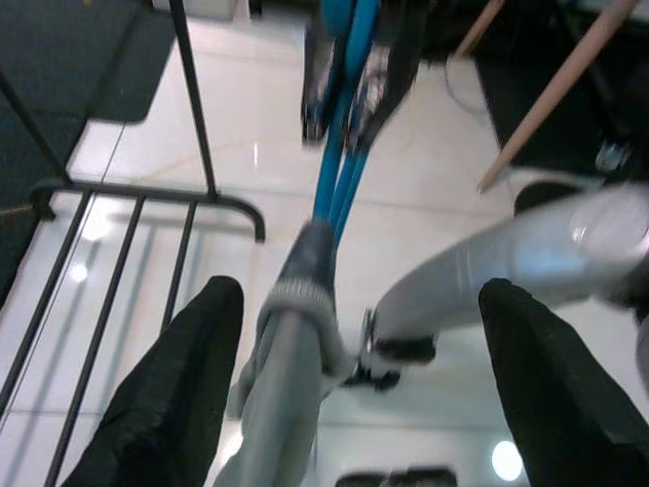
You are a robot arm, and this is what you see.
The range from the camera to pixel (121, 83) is 1.13 m.
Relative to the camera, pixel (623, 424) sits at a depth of 0.06 m.
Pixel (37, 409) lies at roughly 0.74 m from the camera.
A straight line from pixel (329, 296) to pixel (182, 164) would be 0.97 m long.
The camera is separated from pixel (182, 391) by 0.07 m.
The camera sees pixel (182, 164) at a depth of 1.03 m.
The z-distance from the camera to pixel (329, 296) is 0.15 m.
